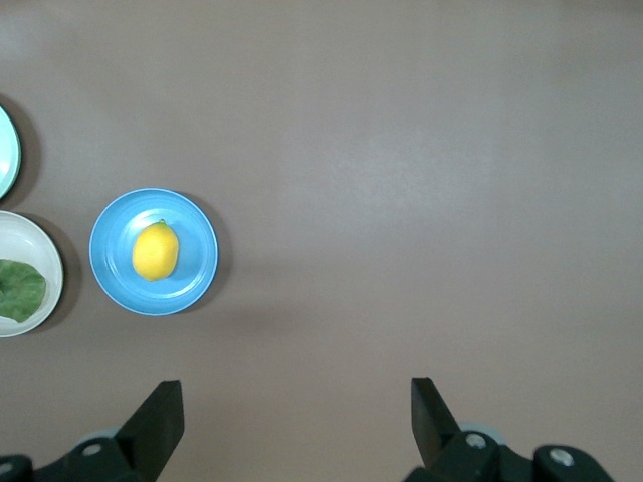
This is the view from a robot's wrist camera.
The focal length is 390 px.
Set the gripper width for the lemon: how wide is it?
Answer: 8 cm
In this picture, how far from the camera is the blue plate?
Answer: 62 cm
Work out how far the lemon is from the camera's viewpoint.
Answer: 56 cm
